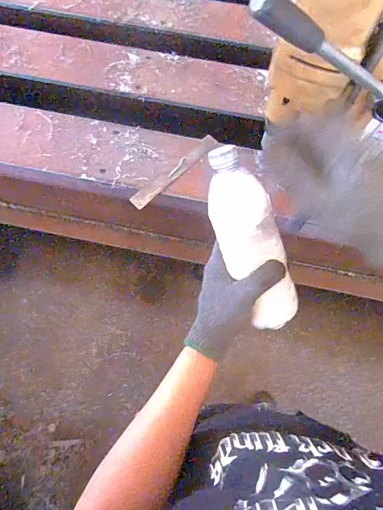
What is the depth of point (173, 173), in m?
0.680
